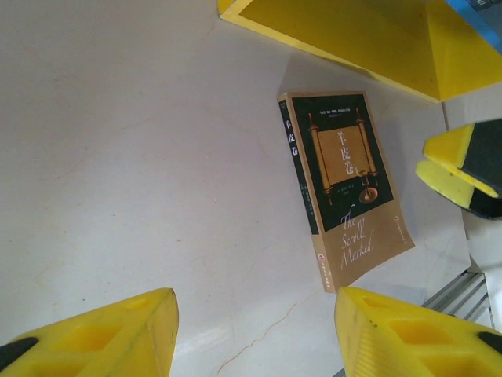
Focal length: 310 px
sideways move to the paperback at <345, 184>: 10.1 cm to the right.
axial distance tip to the paperback at <345, 184>: 24.1 cm.
